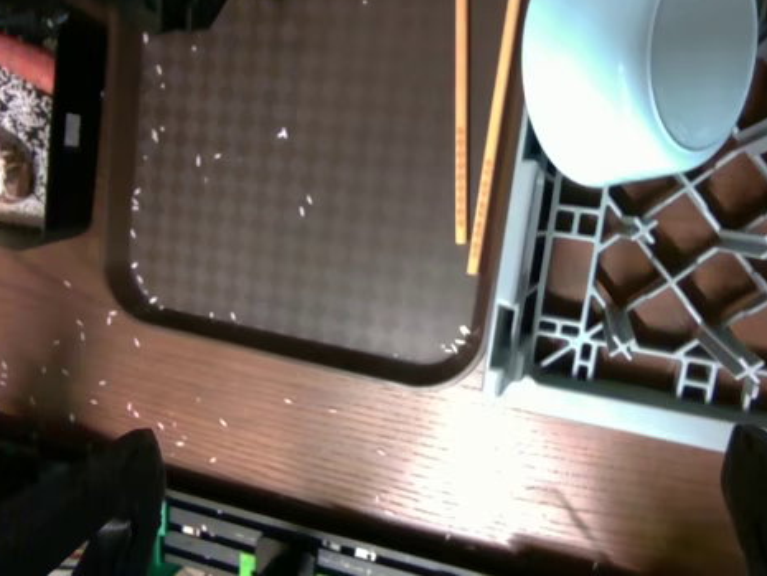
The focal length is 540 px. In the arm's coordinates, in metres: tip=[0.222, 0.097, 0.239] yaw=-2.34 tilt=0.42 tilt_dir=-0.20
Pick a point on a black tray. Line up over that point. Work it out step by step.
Black tray: pixel (320, 61)
Where the gripper would land: (544, 304)
Offset right in the image ≈ -0.148 m
Offset up in the image ≈ 0.156 m
Image right, in the arm's axes = (cos(yaw), sin(yaw)) = (cos(-2.34), sin(-2.34)) = (-0.696, -0.718)
Image up, in the arm's axes = (-sin(yaw), cos(yaw)) = (0.718, -0.696)
Move = offset right × image right + offset up × image up = -0.148 × (-0.696, -0.718) + 0.156 × (0.718, -0.696) = (0.215, -0.002) m
Target = tip + move = (0.222, 0.097) + (0.215, -0.002) = (0.437, 0.095) m
Distance to move = √(0.215² + (-0.002)²) = 0.215 m
Lined up already (within 0.02 m)? 0.215 ≥ 0.02, so no
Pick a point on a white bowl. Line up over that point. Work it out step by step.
White bowl: pixel (637, 47)
Where the gripper would land: (544, 304)
Offset right in the image ≈ 0.041 m
Offset up in the image ≈ 0.112 m
Image right, in the arm's axes = (cos(yaw), sin(yaw)) = (cos(-2.34), sin(-2.34)) = (-0.696, -0.718)
Image up, in the arm's axes = (-sin(yaw), cos(yaw)) = (0.718, -0.696)
Move = offset right × image right + offset up × image up = 0.041 × (-0.696, -0.718) + 0.112 × (0.718, -0.696) = (0.052, -0.107) m
Target = tip + move = (0.222, 0.097) + (0.052, -0.107) = (0.274, -0.010) m
Distance to move = √(0.052² + (-0.107)²) = 0.119 m
Lined up already (within 0.02 m)? 0.119 ≥ 0.02, so no
